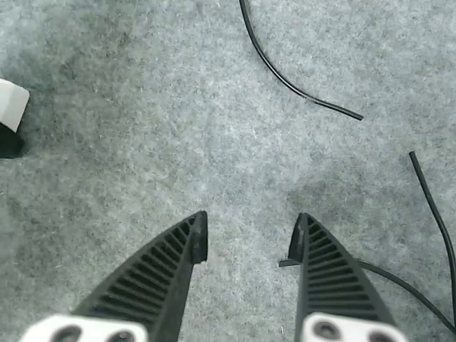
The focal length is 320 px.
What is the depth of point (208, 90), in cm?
22.1
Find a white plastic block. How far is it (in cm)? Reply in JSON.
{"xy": [15, 96], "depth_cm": 20.9}
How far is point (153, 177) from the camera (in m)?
0.214
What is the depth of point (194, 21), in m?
0.226
